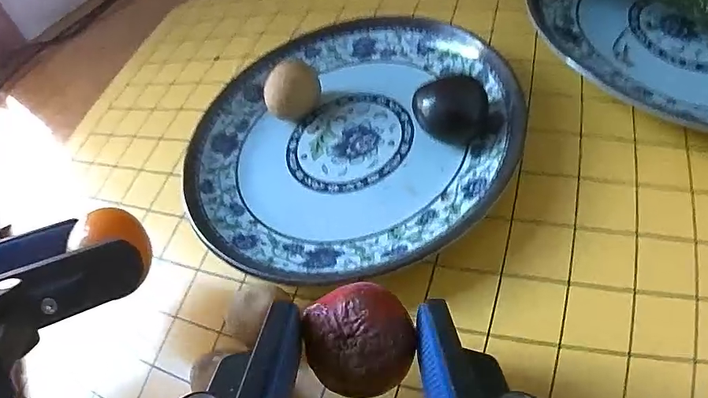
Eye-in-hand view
[request] Suppose the lens is sharp at the distance of the wrinkled red fruit near (358, 333). Is the tan round fruit near (292, 87) blurry from being in front of the focus or behind the focus?
[reply] Behind the focus
[request] If a scanner read this picture from top to bottom, which of the wrinkled red fruit near (358, 333) or the tan round fruit near (292, 87) would get scanned last?
[reply] The wrinkled red fruit
